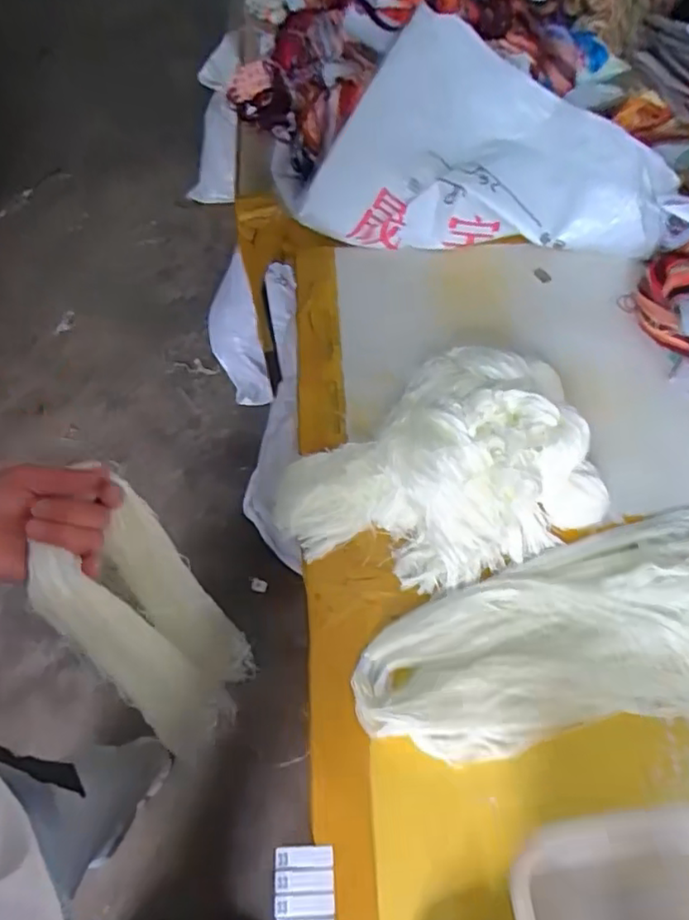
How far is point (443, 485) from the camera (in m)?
0.64
